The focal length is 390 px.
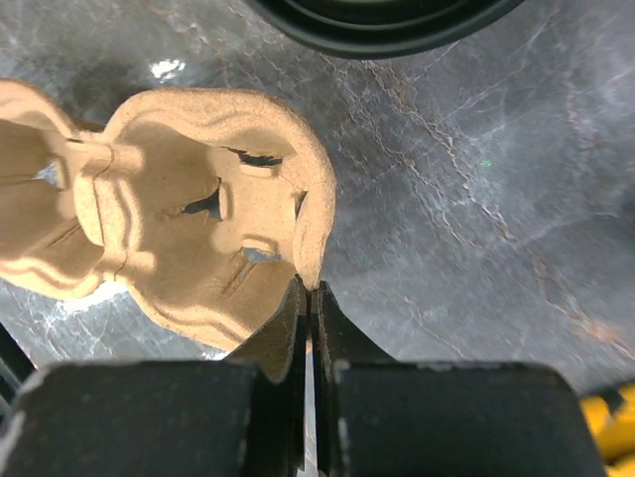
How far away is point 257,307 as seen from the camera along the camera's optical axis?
6.57 inches

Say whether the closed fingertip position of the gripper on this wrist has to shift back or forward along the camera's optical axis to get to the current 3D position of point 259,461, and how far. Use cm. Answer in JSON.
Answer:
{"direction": "back", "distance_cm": 10.6}

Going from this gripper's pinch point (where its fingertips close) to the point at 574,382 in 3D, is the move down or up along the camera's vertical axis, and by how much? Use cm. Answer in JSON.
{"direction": "down", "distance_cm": 5.5}

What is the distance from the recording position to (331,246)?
0.207m

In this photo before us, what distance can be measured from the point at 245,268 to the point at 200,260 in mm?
22

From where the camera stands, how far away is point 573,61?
154 millimetres

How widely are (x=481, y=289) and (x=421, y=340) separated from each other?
4.4 centimetres

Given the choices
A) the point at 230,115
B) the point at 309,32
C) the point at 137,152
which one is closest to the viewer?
the point at 309,32

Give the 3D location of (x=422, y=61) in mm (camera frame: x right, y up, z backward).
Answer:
(46, 77, -166)

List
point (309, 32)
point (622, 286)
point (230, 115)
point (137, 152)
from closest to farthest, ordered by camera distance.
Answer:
1. point (309, 32)
2. point (230, 115)
3. point (137, 152)
4. point (622, 286)

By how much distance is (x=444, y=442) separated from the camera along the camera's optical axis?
0.030 meters

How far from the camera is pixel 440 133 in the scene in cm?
17.5

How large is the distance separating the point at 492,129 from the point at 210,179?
0.130 meters

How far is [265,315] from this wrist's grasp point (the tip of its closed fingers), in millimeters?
26

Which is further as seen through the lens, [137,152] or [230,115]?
[137,152]

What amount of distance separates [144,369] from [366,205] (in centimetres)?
16.8

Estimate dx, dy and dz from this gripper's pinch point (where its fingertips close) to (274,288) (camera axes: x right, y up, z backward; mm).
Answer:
(-17, -1, -24)

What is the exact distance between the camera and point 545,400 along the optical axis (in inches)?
1.28

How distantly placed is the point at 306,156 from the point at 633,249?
160 mm

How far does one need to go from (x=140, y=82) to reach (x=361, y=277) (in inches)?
6.04

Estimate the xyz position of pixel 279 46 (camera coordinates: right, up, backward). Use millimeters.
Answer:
(-17, 88, -177)

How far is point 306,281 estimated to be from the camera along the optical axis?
5.25 inches

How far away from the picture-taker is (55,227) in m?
0.212

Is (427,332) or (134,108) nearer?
(134,108)

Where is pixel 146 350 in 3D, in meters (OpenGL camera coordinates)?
(-0.116, -0.076, -0.265)

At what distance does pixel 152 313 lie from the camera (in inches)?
6.74

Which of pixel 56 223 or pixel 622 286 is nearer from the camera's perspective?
pixel 622 286
